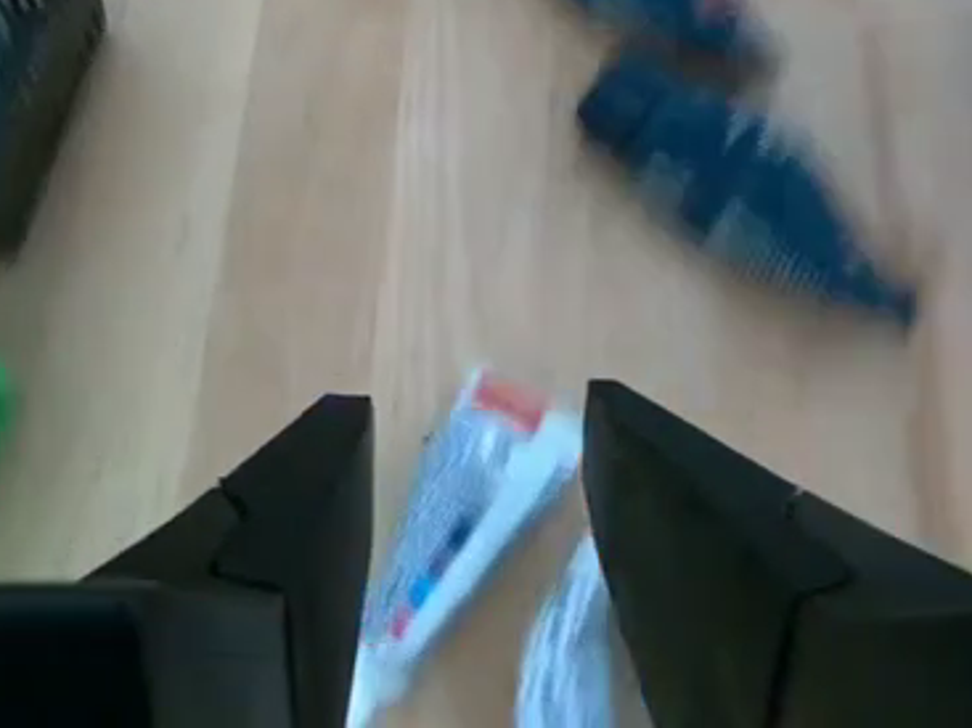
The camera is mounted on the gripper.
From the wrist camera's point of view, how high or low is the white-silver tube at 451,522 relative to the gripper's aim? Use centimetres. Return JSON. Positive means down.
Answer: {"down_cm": 7.2}
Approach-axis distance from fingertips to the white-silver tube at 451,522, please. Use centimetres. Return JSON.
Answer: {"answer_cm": 7.2}
